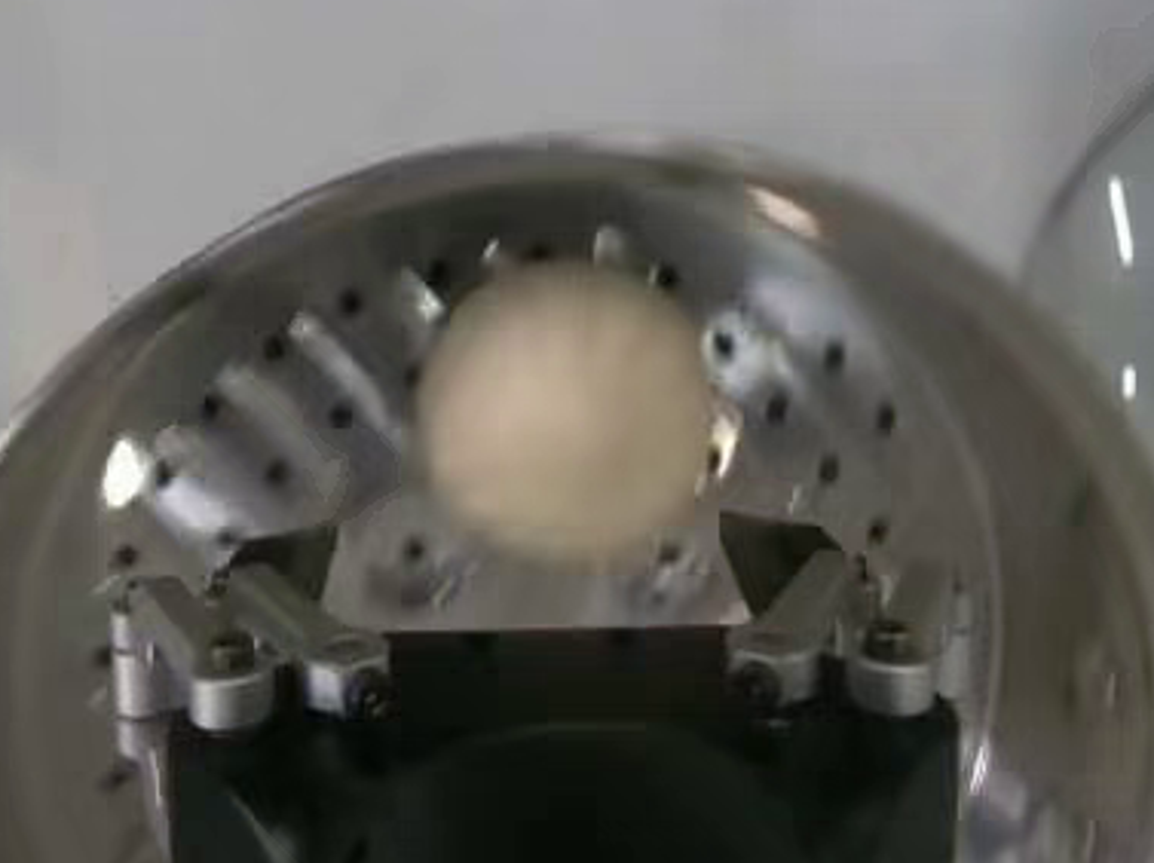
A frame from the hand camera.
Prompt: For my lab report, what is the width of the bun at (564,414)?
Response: 3.1 inches

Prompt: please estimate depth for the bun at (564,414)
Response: 9.3 inches

